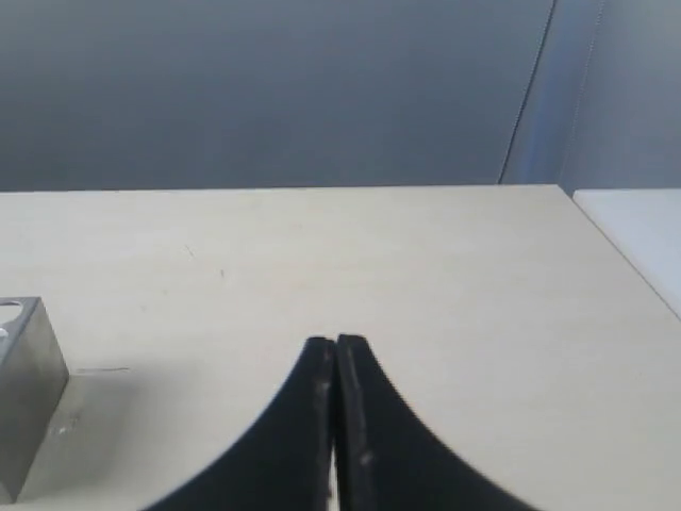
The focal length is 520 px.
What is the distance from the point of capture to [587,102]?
0.949 m

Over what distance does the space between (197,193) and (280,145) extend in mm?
320

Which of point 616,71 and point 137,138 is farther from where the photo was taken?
point 137,138

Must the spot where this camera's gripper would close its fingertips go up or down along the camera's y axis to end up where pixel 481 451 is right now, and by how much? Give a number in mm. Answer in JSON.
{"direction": "down", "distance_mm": 127}

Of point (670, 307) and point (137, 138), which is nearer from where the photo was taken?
point (670, 307)

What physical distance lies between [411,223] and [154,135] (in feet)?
1.785

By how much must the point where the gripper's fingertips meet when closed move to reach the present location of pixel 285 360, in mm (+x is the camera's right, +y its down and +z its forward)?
(-46, 78, 333)

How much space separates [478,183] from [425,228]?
0.475 m

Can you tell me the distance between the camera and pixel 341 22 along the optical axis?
867mm

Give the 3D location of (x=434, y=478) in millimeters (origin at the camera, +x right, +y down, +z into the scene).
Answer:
(12, 31, 66)

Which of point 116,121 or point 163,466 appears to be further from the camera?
point 116,121

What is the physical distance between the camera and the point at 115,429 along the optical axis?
39.4 centimetres

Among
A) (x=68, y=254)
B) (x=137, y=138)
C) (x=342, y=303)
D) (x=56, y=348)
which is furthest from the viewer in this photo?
(x=137, y=138)

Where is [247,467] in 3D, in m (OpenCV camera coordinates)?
(-0.012, 0.030, 0.068)

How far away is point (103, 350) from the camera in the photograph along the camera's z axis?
457 mm

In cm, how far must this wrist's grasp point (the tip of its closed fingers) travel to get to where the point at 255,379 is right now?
33.4

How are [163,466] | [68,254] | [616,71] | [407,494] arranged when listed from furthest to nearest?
[616,71] → [68,254] → [163,466] → [407,494]

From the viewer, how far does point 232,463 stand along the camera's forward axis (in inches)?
2.71

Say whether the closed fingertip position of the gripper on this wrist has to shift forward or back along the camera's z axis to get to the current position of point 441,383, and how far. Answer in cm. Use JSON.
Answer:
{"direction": "forward", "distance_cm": 31.5}

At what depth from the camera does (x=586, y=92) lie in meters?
0.950

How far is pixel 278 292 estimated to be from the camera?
52.6 centimetres

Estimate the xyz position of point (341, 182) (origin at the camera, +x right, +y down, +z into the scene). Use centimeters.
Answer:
(0.4, -10.1, 103.3)

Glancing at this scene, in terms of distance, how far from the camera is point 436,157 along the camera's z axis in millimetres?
1019

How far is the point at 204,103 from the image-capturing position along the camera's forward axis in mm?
920

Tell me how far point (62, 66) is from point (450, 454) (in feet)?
3.186

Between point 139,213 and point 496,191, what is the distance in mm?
460

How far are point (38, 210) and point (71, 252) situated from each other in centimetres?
11.4
